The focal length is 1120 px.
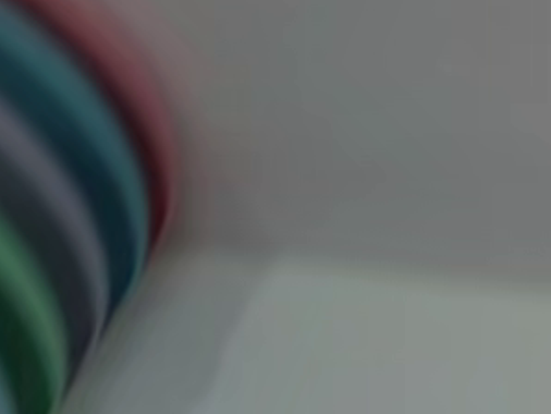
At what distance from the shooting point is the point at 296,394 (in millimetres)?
476

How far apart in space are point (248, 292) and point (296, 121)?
115 millimetres

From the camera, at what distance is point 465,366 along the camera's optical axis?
46.5 cm

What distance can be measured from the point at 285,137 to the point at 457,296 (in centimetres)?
10.7

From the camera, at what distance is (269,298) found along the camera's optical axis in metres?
0.513

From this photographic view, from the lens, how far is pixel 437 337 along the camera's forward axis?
476mm

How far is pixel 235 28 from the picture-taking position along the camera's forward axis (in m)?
0.409

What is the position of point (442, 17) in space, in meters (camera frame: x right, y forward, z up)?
(0.058, 0.387, 0.065)

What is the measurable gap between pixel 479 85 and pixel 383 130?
0.043 metres

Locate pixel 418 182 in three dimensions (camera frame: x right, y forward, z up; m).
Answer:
(0.056, 0.438, 0.010)

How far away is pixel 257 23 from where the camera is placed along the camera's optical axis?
0.406 metres

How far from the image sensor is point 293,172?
0.452 metres

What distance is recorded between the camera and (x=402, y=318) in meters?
0.486

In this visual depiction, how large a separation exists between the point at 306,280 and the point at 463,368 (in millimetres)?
84

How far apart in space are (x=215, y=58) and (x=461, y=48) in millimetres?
91

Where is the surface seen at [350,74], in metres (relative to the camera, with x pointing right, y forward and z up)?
(0.028, 0.413, 0.048)

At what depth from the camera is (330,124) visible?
1.411 ft

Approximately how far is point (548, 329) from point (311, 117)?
0.137 meters
